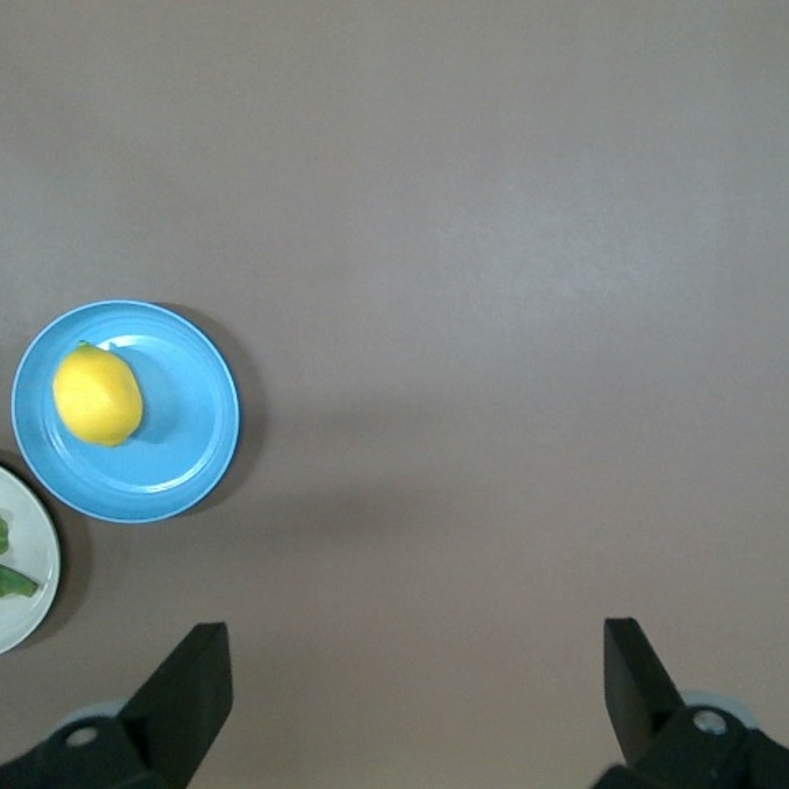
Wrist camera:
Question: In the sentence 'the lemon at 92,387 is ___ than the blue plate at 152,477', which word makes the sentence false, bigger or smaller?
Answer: Bigger.

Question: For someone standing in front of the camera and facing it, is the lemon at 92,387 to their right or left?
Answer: Right.

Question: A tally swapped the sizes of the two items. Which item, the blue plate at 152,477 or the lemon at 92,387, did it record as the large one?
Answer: The lemon.

